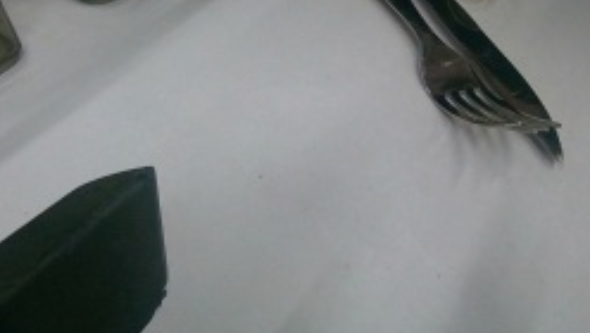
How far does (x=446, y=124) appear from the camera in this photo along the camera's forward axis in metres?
0.180

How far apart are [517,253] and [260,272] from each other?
76 millimetres

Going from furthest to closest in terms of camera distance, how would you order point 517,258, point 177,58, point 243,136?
point 177,58
point 243,136
point 517,258

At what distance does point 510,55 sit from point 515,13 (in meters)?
0.032

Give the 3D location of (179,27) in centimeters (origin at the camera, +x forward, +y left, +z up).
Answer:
(20.8, 4.4, 5.5)

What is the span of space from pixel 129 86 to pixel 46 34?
43 millimetres

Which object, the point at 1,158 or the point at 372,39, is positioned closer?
the point at 1,158

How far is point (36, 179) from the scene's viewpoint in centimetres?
16.3

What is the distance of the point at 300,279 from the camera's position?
0.474ft

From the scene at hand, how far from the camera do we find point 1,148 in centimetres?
17.0

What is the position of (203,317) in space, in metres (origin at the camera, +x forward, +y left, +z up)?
(0.138, 0.023, -0.039)

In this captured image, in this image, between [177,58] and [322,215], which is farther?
[177,58]

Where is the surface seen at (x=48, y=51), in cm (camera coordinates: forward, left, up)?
(19.8, 8.7, 4.2)

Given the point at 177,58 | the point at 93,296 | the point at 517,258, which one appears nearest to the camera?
the point at 93,296

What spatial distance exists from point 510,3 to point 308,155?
0.134 m

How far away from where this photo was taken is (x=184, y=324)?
0.137 meters

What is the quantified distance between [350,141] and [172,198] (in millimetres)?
60

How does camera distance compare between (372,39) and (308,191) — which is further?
(372,39)

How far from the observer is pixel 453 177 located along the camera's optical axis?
16.7 centimetres

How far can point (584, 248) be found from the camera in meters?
0.151

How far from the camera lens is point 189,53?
0.653 feet

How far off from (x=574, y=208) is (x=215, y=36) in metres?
0.145

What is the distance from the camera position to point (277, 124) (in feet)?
0.585
